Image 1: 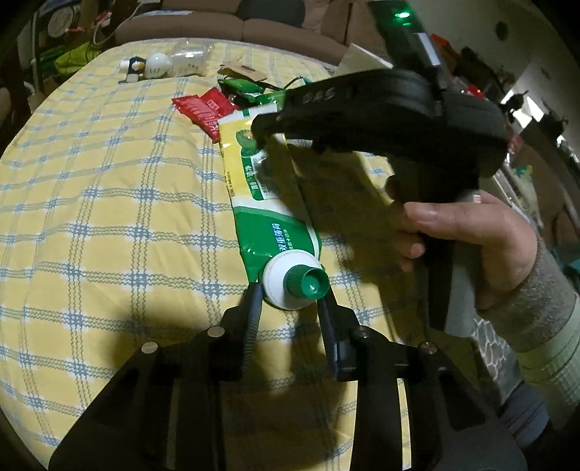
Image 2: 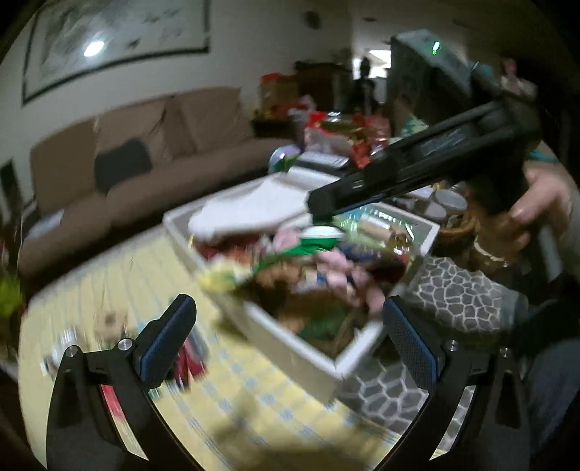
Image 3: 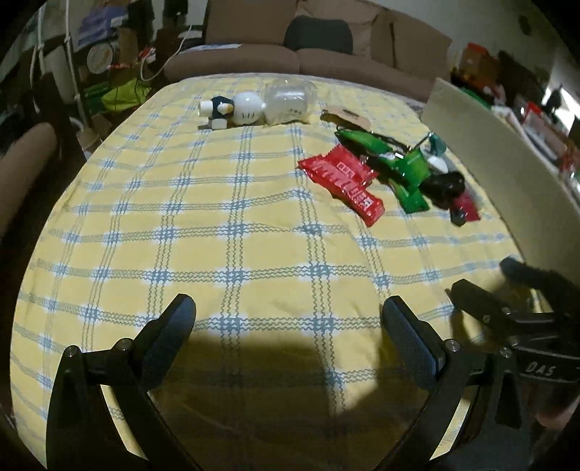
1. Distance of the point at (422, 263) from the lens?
The distance between the lens and the point at (422, 263) is 13.9 centimeters.
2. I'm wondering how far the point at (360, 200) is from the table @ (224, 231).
As the crow flies, the table @ (224, 231) to the point at (360, 200) is 10.0 centimeters.
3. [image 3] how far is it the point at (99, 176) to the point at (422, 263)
From the point at (99, 176) to the point at (422, 263) it is 28.5 centimeters.
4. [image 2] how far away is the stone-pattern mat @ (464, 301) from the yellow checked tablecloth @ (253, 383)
Measured point to point, the yellow checked tablecloth @ (253, 383) and the stone-pattern mat @ (464, 301) are 36.3 centimeters apart.
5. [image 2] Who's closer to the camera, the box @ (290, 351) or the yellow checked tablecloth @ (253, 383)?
Of the box @ (290, 351) and the yellow checked tablecloth @ (253, 383), the shallower in depth is the box.
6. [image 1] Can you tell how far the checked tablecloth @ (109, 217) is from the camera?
Seen from the camera, the checked tablecloth @ (109, 217) lies at a depth of 11.2 centimeters.
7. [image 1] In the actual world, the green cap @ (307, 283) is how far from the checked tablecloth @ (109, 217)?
A string stretched from the green cap @ (307, 283) to the checked tablecloth @ (109, 217) would measure 13.0 centimeters.
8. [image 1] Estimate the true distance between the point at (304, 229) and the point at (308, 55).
The actual distance between the point at (304, 229) and the point at (308, 55) is close to 103.9 centimeters.
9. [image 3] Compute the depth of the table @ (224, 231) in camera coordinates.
The table @ (224, 231) is at a depth of 13.5 centimeters.
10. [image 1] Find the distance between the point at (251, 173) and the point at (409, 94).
The straight-line distance between the point at (251, 173) and the point at (409, 94) is 12.6 centimeters.
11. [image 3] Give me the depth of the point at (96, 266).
The range from the camera to the point at (96, 266) is 10.8 centimeters.
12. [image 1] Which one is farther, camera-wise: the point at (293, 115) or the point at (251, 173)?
Out of the point at (293, 115) and the point at (251, 173), the one further from the camera is the point at (251, 173).
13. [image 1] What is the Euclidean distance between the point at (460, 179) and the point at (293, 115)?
Taking depth into account, the point at (460, 179) and the point at (293, 115) are 9.8 centimeters apart.
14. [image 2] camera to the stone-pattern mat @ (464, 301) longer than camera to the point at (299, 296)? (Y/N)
Y
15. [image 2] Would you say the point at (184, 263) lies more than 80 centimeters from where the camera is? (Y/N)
N
